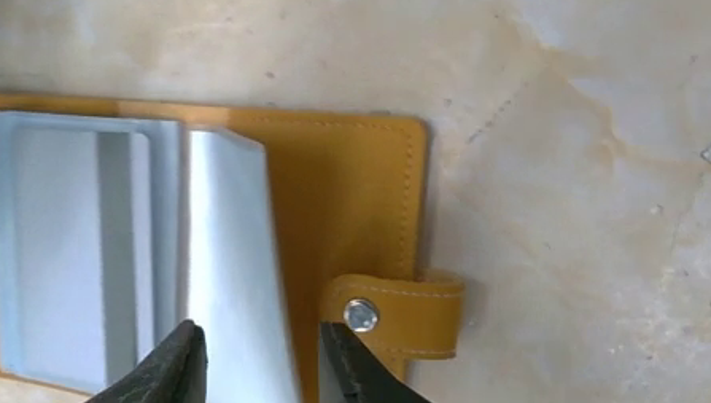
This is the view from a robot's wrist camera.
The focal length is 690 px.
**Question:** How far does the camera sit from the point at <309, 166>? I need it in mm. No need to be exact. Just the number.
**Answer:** 202

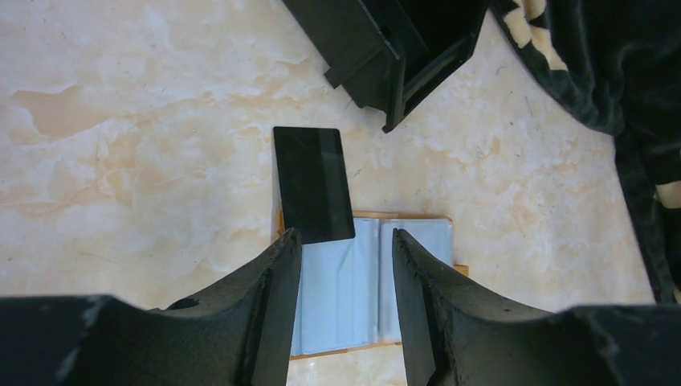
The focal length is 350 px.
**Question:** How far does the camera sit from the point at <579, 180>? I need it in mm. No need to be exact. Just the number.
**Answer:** 414

